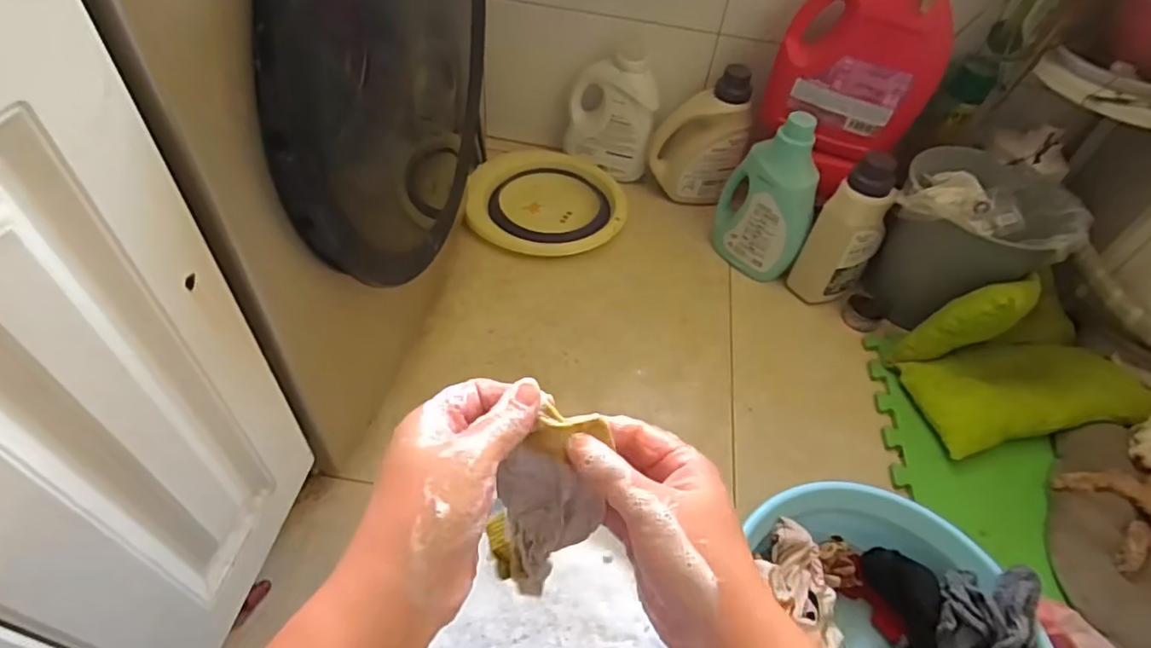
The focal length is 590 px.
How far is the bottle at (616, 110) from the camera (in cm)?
119.9
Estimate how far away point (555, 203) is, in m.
1.150
